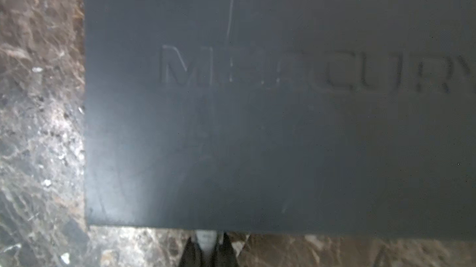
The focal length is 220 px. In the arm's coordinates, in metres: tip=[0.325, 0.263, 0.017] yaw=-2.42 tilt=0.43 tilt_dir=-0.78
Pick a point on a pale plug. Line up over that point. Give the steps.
Pale plug: at (205, 237)
Where the gripper would land: (205, 246)
Gap right in the image: about 0.000 m
Gap up in the image: about 0.012 m
Image right, in the arm's axes = (cos(yaw), sin(yaw)) = (cos(-2.42), sin(-2.42)) = (-0.751, -0.661)
Image up, in the arm's axes = (-sin(yaw), cos(yaw)) = (0.661, -0.751)
Move = gap right * image right + gap up * image up = 0.000 * (-0.751, -0.661) + 0.012 * (0.661, -0.751) = (0.008, -0.009) m
New position = tip + move = (0.325, 0.263) + (0.008, -0.009) = (0.333, 0.254) m
Length of the move = sqrt(0.008^2 + (-0.009)^2) = 0.012 m
Lined up before moving (within 0.02 m)? 0.012 < 0.02, so yes
